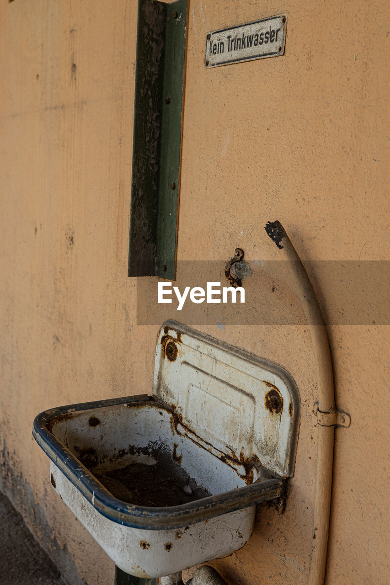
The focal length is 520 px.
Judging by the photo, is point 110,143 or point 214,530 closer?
point 214,530

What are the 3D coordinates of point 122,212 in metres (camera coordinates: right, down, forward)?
(-0.23, -0.25, 1.65)

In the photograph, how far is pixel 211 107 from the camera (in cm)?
128

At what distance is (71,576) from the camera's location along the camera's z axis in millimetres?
2178

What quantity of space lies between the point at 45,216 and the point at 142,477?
4.05 ft

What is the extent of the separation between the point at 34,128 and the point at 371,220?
5.70 feet

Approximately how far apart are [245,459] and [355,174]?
66cm

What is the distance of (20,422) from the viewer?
2.51 meters

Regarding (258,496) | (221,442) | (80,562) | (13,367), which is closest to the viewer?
(258,496)

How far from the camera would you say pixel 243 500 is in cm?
99

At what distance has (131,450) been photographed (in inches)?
56.7

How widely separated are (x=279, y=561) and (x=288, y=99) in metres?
0.97

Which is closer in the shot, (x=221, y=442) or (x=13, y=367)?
(x=221, y=442)

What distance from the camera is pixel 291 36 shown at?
1.04m

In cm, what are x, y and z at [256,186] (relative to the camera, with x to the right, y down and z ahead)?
(14, -23, 116)

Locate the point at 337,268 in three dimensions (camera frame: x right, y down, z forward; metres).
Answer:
(0.27, -0.05, 0.98)

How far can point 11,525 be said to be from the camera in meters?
2.58

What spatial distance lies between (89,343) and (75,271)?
28cm

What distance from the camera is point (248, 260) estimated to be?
120 cm

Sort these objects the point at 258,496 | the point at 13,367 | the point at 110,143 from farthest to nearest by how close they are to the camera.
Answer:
the point at 13,367, the point at 110,143, the point at 258,496

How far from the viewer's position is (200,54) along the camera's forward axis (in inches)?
51.1

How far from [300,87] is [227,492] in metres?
0.80

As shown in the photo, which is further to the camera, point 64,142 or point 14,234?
point 14,234
